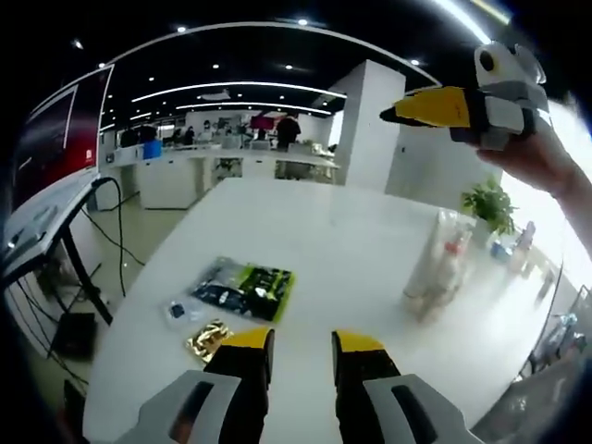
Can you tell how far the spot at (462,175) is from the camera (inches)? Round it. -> 70 in
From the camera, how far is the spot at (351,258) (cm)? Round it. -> 43 cm
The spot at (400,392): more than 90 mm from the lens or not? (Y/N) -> N
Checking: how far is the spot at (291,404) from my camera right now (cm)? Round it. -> 15 cm
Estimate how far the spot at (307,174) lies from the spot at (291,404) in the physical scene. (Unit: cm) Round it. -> 312 cm
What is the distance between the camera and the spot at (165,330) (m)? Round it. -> 0.20 m
